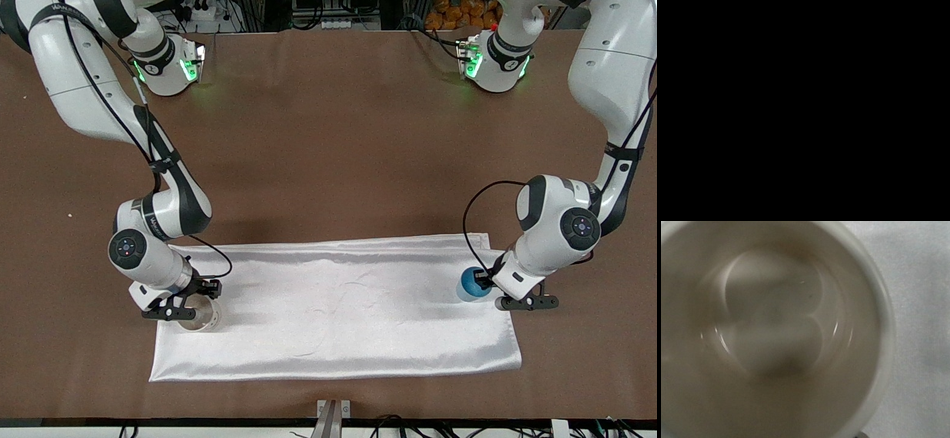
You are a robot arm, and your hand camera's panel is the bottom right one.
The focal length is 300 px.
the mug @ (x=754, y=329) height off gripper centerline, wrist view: up 1.8 inches
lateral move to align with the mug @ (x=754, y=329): left 0.2 inches
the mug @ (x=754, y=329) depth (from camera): 6.5 inches
